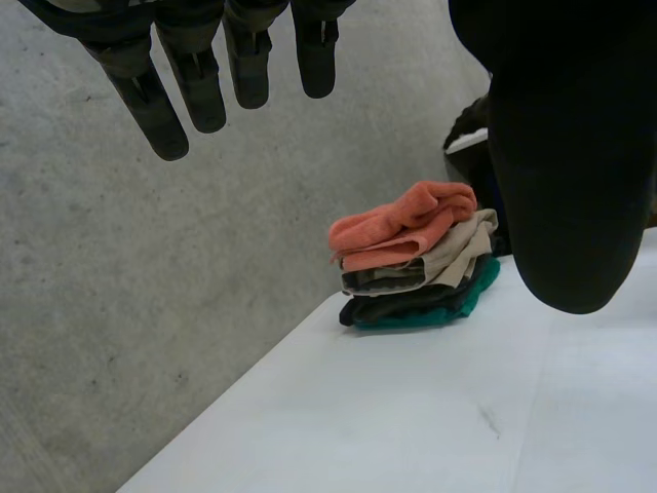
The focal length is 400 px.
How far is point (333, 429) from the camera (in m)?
0.48
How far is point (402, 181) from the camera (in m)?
1.40
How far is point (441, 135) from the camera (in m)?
1.74
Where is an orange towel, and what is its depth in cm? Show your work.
Location: (388, 235)
Edges: (334, 259), (473, 192)
Span in pixels = √((473 - 334)² + (259 - 192)²) = 154 px
Real span ≈ 24.6 cm
Distance from the camera = focal length · real span / span in pixels = 400 · 24.6 / 154 = 63.9 cm
